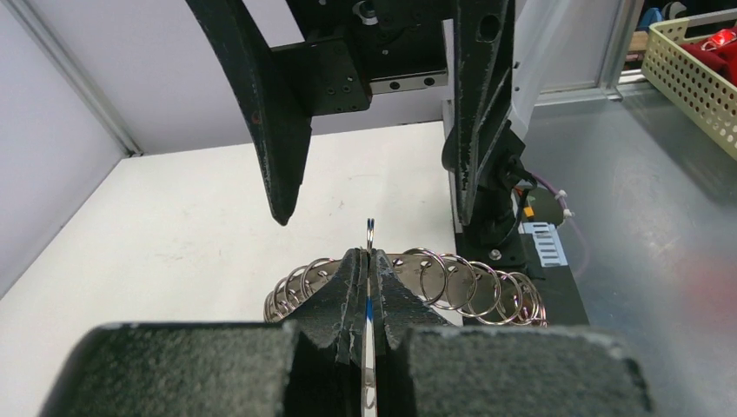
At which pixel can you see the yellow basket, and how far away, in cm? Don't guess: give 'can't see it' if it isn't shown.
Answer: (687,74), 57.8 centimeters
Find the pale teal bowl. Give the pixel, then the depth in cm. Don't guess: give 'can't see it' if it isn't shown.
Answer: can't see it
